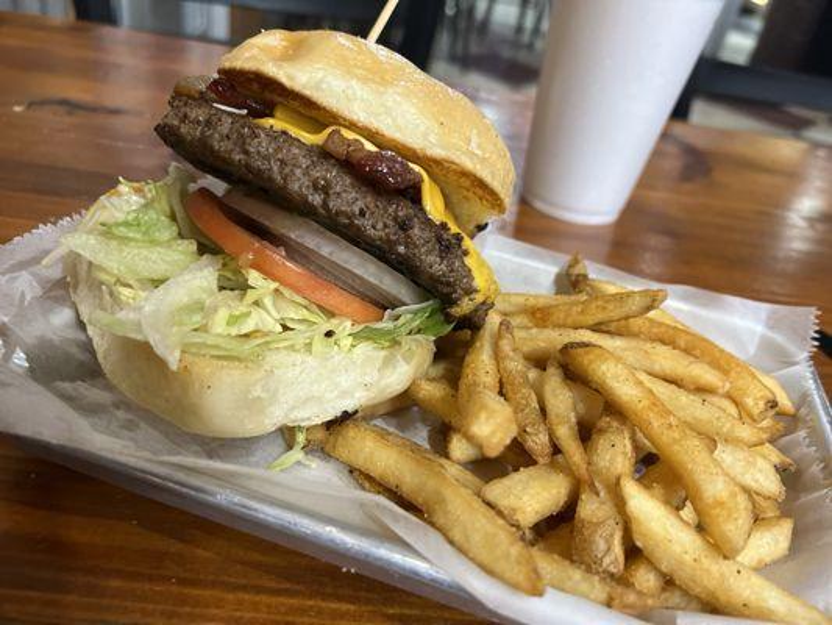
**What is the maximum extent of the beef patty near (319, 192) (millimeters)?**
106 millimeters.

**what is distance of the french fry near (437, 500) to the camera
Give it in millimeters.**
305 millimeters.

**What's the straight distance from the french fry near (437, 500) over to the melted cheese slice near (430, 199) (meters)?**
0.09 meters.

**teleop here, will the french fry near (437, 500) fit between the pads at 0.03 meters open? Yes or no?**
Yes.

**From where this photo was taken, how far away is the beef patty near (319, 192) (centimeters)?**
33 centimeters.

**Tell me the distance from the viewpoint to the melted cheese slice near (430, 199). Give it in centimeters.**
34 centimeters.

